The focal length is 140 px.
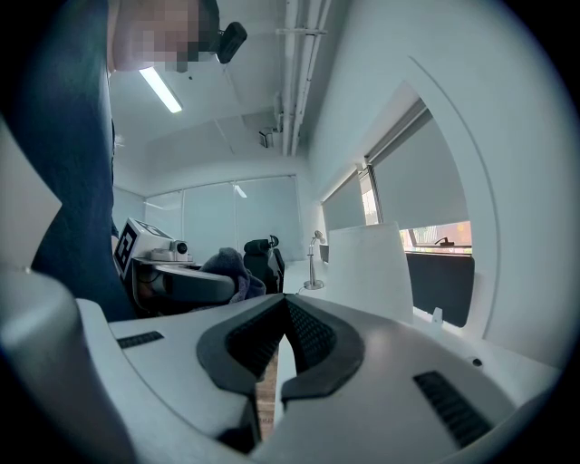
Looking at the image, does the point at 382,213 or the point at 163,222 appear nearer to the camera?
the point at 382,213

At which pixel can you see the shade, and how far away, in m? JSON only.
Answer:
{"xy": [367, 268], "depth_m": 0.155}

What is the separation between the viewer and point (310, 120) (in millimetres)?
2067

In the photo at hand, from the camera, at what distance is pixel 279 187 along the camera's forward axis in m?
2.645

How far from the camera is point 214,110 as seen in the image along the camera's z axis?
206.6 centimetres

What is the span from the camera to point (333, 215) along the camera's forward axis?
6.506ft

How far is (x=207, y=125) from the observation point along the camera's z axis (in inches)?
96.66

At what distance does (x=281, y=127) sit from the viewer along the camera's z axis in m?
2.193

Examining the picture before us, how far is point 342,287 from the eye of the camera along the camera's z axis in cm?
17.5

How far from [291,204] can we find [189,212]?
7.247ft

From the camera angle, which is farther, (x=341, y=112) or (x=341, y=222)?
(x=341, y=222)

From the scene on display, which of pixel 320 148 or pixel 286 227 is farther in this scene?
pixel 286 227

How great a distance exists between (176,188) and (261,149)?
7.158ft

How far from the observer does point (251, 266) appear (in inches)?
64.89

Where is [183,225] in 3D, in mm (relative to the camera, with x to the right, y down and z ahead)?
(-2331, -90, 2577)

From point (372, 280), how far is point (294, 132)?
255.2cm

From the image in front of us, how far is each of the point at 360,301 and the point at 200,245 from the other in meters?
3.096

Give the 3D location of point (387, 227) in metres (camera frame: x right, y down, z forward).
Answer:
(0.130, -0.003, 0.160)
